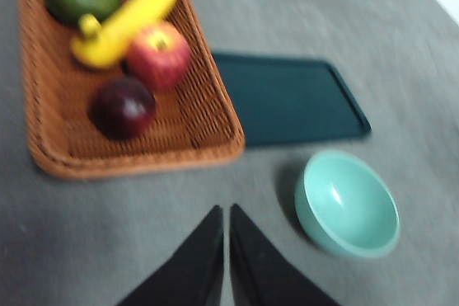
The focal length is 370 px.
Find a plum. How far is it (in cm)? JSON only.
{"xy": [124, 106], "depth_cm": 34.6}
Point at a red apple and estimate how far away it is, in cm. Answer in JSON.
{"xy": [157, 54], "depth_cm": 39.0}
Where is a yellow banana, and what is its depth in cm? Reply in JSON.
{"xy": [126, 18], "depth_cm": 42.5}
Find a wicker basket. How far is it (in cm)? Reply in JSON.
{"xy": [57, 133], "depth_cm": 33.8}
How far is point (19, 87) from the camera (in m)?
0.387
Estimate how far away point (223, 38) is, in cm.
57.3
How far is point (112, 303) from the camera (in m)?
0.308
